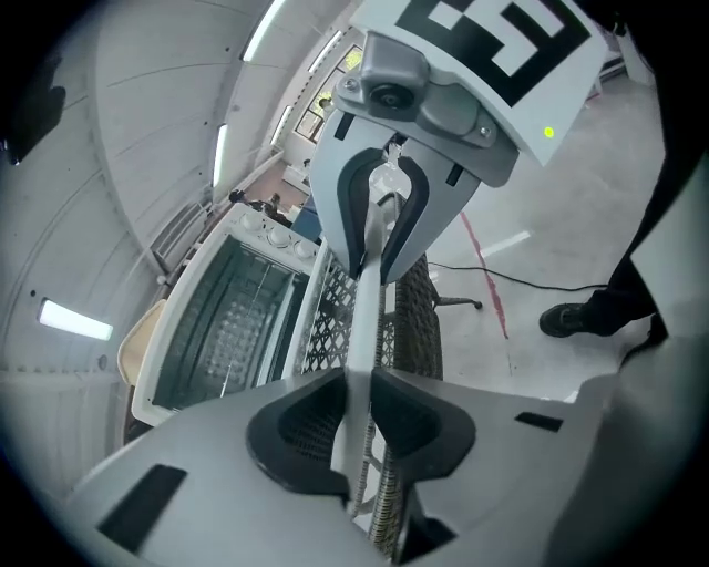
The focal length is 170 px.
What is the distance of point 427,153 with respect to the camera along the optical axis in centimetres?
8.2

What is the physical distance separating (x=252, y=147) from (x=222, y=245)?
197.22 inches

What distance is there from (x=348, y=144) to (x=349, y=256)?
3.19 inches

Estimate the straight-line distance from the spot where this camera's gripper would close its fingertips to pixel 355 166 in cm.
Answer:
13.6

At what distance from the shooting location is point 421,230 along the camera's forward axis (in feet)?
0.363

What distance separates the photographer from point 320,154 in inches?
3.62

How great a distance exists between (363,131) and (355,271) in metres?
0.105

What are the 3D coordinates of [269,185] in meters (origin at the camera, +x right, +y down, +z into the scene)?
(-2.478, -3.010, 4.207)

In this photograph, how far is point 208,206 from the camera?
2797 millimetres

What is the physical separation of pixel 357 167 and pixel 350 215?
0.034 m

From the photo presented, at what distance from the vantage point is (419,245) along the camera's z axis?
118mm

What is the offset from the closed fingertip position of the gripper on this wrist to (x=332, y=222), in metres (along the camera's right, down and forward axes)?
(-0.024, -0.102, 0.010)

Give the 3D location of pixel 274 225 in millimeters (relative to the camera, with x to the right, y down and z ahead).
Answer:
(-187, -146, 360)

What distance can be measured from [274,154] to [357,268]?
21.471 ft

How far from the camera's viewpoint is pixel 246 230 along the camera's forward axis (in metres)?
0.320

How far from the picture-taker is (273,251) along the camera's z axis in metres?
0.354

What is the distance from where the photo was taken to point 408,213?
112 mm

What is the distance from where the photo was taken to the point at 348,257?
0.136 metres

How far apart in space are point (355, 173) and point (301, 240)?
1.021 ft

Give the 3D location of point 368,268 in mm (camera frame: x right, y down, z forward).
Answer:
(13, -16, 144)
